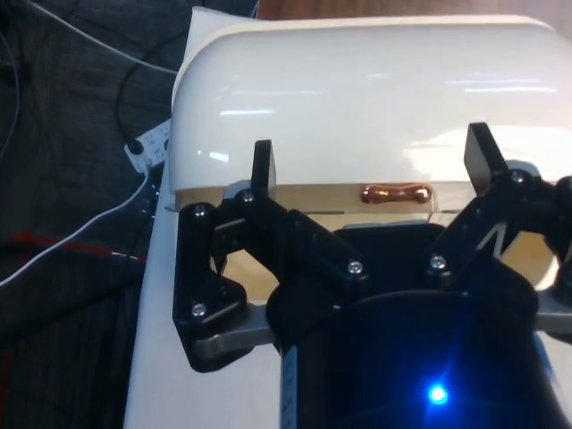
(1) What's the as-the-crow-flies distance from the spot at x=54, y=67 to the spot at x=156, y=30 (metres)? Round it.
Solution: About 0.3 m.
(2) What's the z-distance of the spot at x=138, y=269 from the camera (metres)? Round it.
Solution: About 1.5 m.
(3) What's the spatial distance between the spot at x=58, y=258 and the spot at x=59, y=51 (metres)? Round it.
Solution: About 0.6 m.
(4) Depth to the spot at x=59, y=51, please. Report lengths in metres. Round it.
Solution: About 1.5 m.
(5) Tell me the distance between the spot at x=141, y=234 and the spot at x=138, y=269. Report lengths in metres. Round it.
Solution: About 0.1 m.
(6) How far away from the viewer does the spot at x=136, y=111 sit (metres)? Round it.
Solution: About 1.5 m.
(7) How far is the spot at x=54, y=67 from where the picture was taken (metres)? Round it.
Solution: About 1.5 m.
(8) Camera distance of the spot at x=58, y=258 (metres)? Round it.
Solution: About 1.5 m.
